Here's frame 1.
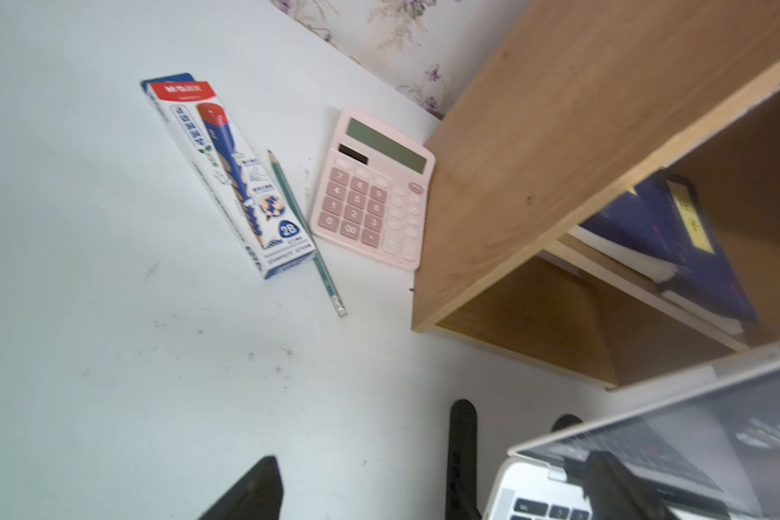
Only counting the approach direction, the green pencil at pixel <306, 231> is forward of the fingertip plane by 25 centimetres.
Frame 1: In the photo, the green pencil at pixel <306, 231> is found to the left of the gripper.
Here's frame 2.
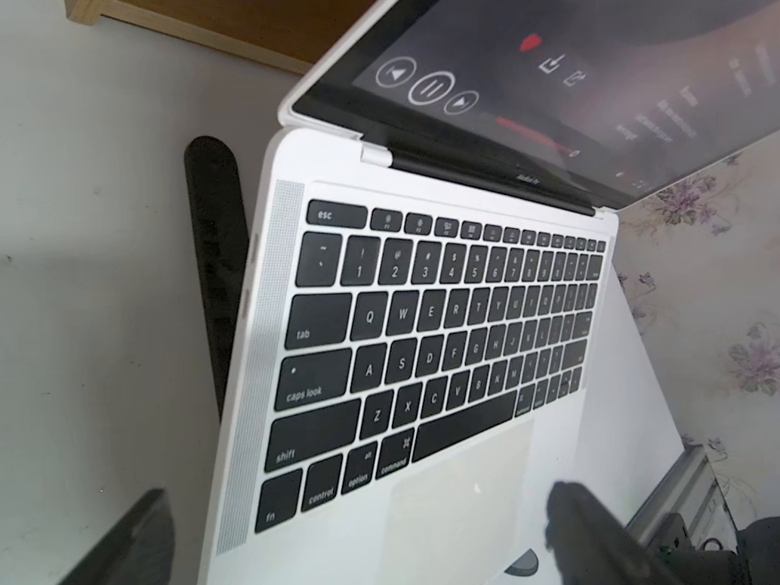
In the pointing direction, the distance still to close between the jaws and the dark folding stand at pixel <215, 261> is 15 centimetres.
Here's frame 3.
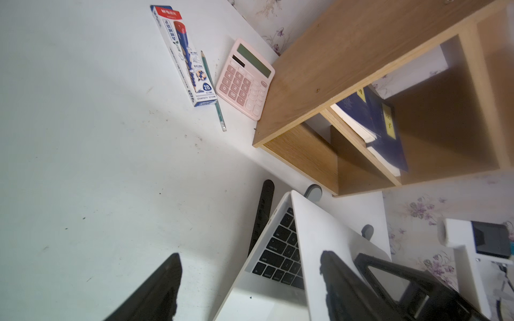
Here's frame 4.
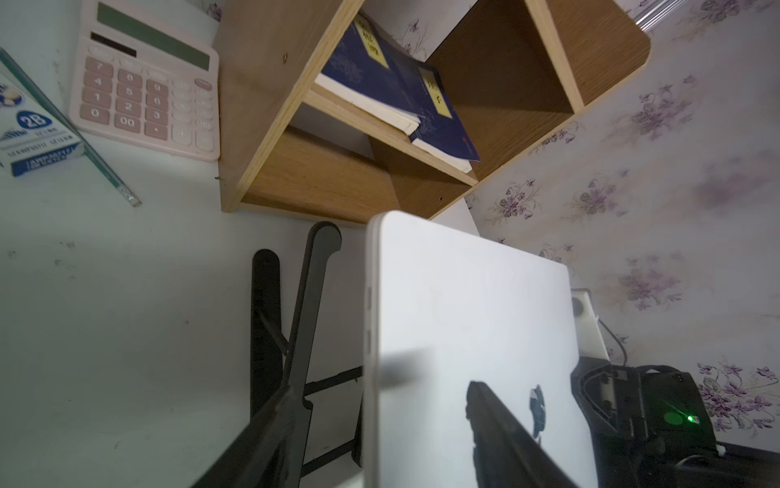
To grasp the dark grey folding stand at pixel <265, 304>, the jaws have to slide left.
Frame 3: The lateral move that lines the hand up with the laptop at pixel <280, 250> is 4 centimetres to the right.
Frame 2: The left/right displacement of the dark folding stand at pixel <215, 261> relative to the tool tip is 8 centimetres to the left.
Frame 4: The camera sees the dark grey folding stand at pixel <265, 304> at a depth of 29 centimetres.
